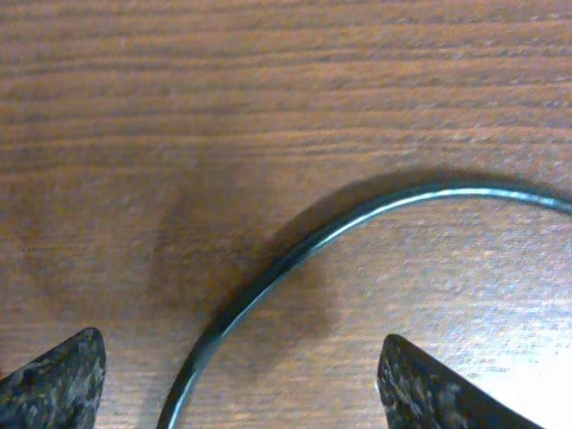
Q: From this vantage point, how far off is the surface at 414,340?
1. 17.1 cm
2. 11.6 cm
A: 2
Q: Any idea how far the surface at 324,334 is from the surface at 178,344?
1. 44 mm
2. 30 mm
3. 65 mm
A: 1
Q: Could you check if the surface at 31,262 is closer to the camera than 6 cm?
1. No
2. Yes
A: 1
